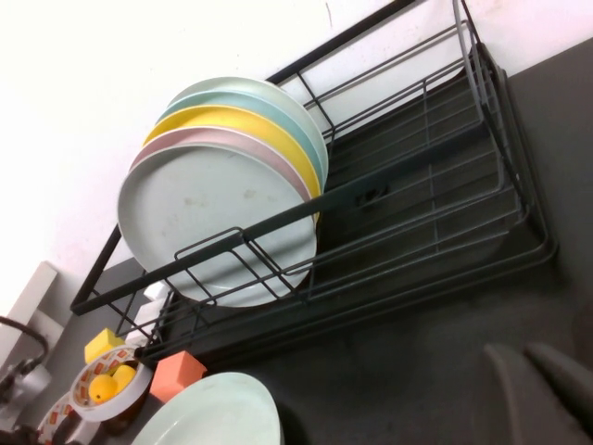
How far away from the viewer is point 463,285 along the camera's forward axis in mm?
445

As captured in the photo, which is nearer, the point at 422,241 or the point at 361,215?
the point at 422,241

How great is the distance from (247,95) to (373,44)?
19.4 cm

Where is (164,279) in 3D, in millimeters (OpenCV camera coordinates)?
(-114, 39, 496)

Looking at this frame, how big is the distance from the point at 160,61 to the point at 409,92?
29.7 cm

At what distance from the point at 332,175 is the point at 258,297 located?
19.4cm

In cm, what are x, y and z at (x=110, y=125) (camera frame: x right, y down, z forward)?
(-24.2, -14.5, 74.4)

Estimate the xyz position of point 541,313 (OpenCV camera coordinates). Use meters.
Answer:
(0.170, 0.054, 0.391)

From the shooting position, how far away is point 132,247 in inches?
21.33

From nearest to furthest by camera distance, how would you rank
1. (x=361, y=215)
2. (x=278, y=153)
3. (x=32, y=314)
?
(x=278, y=153) < (x=361, y=215) < (x=32, y=314)

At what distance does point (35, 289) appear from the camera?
3.057ft

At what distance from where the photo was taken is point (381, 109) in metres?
0.681

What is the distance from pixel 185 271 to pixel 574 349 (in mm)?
332

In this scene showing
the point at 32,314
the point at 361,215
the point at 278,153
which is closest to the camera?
the point at 278,153

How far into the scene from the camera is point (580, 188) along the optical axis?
1.449 feet

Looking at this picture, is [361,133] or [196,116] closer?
[196,116]

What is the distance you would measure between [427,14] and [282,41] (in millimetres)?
161

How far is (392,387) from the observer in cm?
42.1

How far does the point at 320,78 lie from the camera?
672 millimetres

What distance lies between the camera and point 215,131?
0.471 m

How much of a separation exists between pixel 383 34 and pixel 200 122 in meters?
0.257

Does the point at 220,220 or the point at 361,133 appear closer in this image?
the point at 220,220

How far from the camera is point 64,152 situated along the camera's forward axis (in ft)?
2.569
